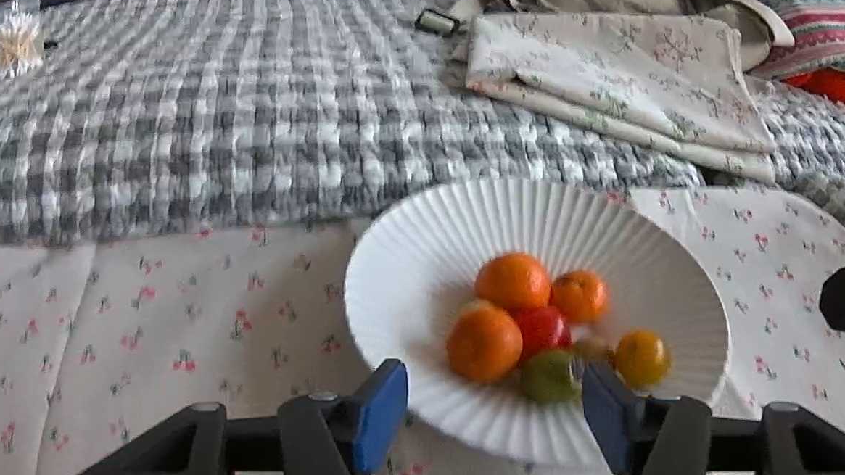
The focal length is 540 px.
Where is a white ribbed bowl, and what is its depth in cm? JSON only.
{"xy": [412, 269], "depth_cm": 31.2}
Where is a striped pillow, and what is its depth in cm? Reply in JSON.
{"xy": [843, 14], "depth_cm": 54.9}
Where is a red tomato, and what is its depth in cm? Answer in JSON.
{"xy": [545, 328], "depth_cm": 27.7}
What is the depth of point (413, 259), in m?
0.318
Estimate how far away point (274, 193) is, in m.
0.347
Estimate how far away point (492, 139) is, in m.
0.409
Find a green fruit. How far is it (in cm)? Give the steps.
Position in the image: (553, 373)
Edges: (551, 349), (551, 402)
Size in the image = 402 - 349 = 53 px
Actual size ≈ 2.6 cm
Distance = focal length · actual size / size in the image = 540 · 2.6 / 53 = 26.5 cm
